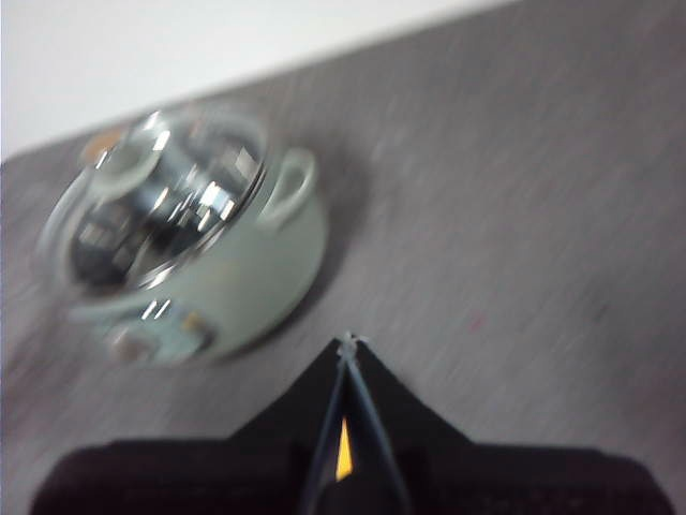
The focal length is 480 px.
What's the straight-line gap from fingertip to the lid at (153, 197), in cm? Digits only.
42.2
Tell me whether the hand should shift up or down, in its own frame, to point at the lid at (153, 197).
down
